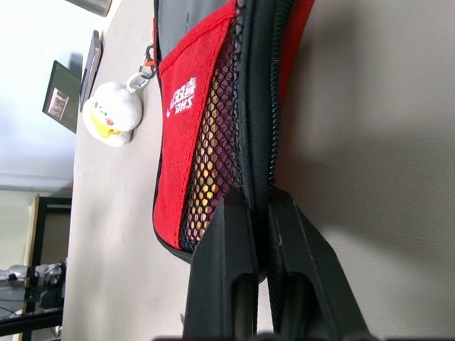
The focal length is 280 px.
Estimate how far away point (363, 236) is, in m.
0.092
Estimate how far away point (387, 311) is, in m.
0.085
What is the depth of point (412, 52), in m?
0.086
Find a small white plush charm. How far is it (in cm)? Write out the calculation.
Pixel: (112, 111)
Edges: (94, 93), (140, 117)
Size in pixels = sqrt((140 - 94)^2 + (117 - 93)^2) = 52 px
Actual size: about 5.9 cm
Depth = focal length * actual size / size in pixels = 280 * 5.9 / 52 = 31.8 cm
